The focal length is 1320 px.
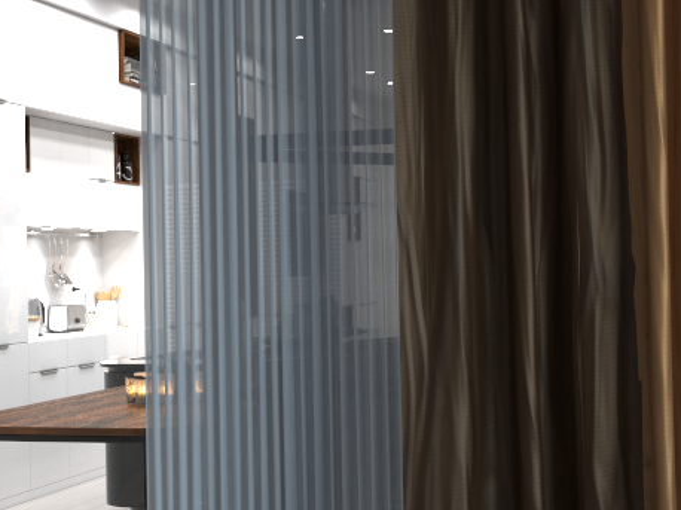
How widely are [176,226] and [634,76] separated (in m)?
0.87

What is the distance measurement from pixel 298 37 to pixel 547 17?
46 centimetres

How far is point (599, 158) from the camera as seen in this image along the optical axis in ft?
7.12

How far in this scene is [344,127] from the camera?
237 centimetres

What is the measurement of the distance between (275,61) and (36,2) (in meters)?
6.18

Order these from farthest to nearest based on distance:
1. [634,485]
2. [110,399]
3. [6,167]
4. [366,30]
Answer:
1. [6,167]
2. [110,399]
3. [366,30]
4. [634,485]

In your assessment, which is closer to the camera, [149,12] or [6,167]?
[149,12]

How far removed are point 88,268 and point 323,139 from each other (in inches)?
306

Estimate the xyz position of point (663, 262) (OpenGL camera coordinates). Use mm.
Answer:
(517, -12, -2097)

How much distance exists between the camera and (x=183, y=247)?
8.07ft

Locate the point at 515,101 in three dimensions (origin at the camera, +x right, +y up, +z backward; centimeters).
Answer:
(29, 25, -215)

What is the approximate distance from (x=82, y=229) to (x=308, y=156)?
24.1 feet

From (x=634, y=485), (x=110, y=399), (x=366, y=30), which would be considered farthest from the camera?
(x=110, y=399)

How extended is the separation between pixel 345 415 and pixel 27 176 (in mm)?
6500

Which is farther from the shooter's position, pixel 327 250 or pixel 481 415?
pixel 327 250

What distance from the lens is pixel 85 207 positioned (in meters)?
9.21

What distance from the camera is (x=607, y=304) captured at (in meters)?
2.16

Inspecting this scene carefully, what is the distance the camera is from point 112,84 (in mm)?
9172

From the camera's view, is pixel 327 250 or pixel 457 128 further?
pixel 327 250

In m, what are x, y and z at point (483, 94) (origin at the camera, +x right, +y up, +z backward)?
(0.24, 0.27, -2.21)

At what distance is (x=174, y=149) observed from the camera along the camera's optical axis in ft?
8.06

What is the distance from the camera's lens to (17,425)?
4.97m

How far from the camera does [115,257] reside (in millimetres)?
10074
